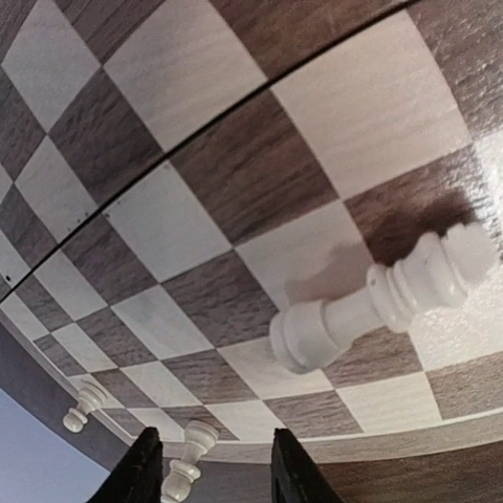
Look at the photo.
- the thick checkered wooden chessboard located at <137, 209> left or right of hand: left
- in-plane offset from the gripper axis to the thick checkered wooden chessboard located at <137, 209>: left by 23 mm, up by 60 mm
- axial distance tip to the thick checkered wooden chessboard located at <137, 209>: 30 mm
